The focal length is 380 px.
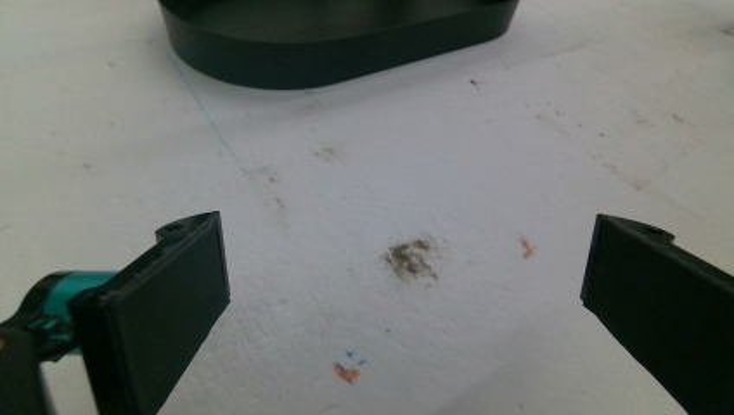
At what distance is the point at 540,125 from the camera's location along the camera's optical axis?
0.234 m

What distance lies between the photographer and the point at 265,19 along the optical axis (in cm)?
27.5

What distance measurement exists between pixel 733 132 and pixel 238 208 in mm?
326

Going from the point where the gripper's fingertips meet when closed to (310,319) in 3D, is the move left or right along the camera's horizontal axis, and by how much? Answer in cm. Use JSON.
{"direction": "left", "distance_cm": 3.0}

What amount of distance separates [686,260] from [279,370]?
0.369 ft

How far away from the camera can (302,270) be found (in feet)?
0.486

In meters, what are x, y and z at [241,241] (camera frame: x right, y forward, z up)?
(-0.050, 0.153, -0.014)

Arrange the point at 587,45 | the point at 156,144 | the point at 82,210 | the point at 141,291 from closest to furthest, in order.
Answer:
the point at 141,291 < the point at 82,210 < the point at 156,144 < the point at 587,45

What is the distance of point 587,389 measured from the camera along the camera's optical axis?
0.132 metres

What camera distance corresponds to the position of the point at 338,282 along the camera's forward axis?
14.7 centimetres

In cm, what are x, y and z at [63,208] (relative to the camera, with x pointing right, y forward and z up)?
(-12.4, 15.2, -0.1)

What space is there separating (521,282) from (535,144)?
100 mm

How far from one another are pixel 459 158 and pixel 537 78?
0.123 metres

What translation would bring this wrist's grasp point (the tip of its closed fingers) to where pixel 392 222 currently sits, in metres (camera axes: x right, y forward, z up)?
(0.001, 0.056, -0.001)

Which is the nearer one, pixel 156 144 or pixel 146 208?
pixel 146 208

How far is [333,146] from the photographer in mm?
197

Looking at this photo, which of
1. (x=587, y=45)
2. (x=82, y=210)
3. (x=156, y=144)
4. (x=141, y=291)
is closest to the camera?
(x=141, y=291)

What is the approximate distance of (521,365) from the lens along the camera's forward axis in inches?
5.30

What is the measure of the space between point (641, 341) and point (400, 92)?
19.4 cm

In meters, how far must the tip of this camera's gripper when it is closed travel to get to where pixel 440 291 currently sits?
0.050

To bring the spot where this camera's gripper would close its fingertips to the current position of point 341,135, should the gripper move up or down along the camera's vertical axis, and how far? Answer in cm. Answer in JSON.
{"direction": "up", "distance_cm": 4.5}

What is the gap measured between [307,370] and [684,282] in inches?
4.11

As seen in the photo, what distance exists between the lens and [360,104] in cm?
22.4

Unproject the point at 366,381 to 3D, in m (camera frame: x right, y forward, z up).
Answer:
(0.000, 0.125, -0.058)

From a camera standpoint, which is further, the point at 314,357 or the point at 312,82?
the point at 312,82

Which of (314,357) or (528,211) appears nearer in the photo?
(314,357)

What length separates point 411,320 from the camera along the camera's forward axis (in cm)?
14.1
